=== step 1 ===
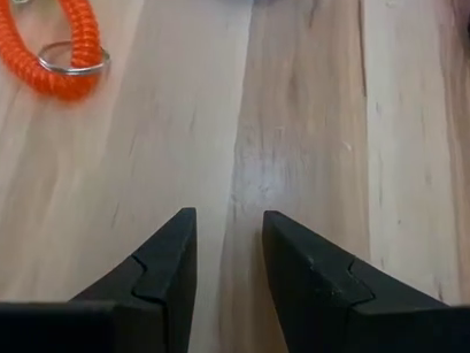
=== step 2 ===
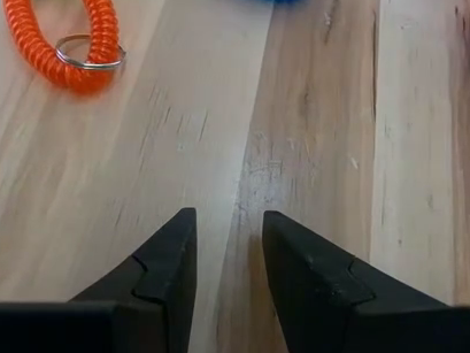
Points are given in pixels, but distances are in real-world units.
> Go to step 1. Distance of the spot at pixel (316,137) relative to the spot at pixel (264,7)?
I'd say 6.0 centimeters.
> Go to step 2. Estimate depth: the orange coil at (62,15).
I'd say 14.1 centimeters.
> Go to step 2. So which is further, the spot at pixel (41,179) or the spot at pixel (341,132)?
The spot at pixel (341,132) is further.
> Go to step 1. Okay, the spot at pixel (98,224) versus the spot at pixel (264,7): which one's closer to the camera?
That's the spot at pixel (98,224).
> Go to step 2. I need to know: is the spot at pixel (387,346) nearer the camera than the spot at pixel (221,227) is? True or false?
true
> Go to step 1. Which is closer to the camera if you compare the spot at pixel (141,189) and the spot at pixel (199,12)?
The spot at pixel (141,189).
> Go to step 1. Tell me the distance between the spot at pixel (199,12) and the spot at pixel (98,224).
Somewhere around 9.2 centimeters.
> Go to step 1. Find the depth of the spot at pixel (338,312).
6.4 centimeters from the camera.
